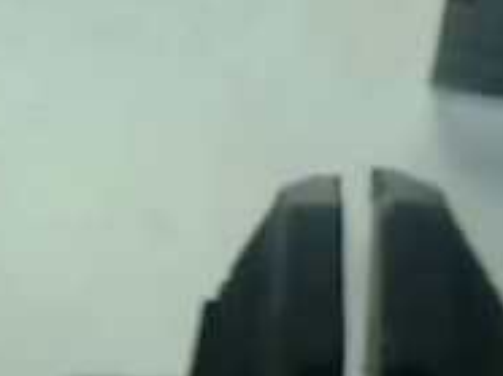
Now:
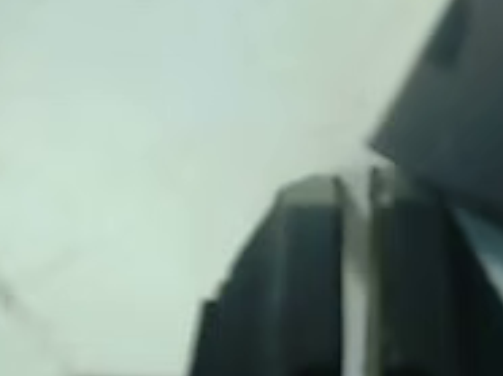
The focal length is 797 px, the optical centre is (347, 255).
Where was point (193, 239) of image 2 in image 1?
out of view
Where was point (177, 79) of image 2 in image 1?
out of view
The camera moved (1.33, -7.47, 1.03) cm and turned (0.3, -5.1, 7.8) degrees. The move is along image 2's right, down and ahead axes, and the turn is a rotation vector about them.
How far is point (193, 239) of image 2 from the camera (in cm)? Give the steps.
Same point in image 1: out of view, so can't triangulate
Depth by eye ~ 13.7 cm
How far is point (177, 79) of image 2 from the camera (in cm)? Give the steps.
Same point in image 1: out of view, so can't triangulate
Depth by eye ~ 13.4 cm
